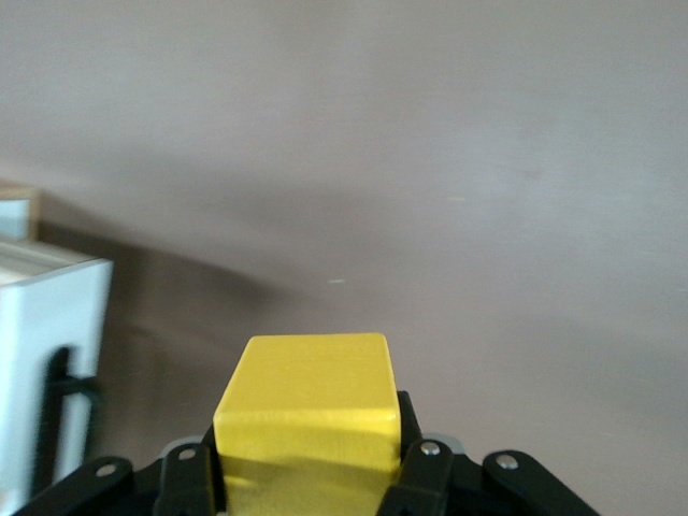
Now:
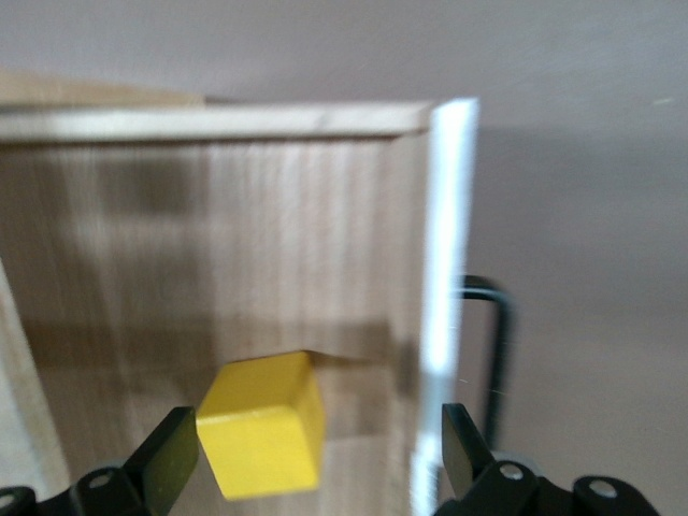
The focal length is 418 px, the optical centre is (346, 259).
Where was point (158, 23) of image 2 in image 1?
[24, 123]
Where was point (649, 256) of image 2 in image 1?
hidden
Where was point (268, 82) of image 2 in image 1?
[91, 185]
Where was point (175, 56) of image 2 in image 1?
[30, 148]
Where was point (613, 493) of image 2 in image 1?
on the gripper
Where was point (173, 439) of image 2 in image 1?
on the gripper
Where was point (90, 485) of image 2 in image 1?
on the gripper
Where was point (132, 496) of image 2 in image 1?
on the gripper
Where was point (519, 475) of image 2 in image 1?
on the gripper
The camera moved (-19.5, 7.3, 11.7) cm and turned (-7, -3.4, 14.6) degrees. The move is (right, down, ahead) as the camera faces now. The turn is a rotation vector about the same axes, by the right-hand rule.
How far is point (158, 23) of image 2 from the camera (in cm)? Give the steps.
Same point in image 1: (24, 123)
Lens distortion: small
With the camera's turn undone = (24, 123) rotated by (7, 3.4, -14.6) degrees = (22, 156)
Disparity in x = 22 - 158 = -136 px
Pixels from centre = 22 - 346 = -324 px
Depth = (focal length × move right - pixels from centre × move ahead) / disparity = (418 × (-19.5) - (-324) × 11.7) / (-136) = (-8151 - (-3790.8)) / (-136) = -4360.2 / (-136) = 32.1 cm
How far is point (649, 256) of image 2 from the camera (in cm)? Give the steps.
Same point in image 1: hidden, so can't triangulate
Depth ≈ 32.1 cm
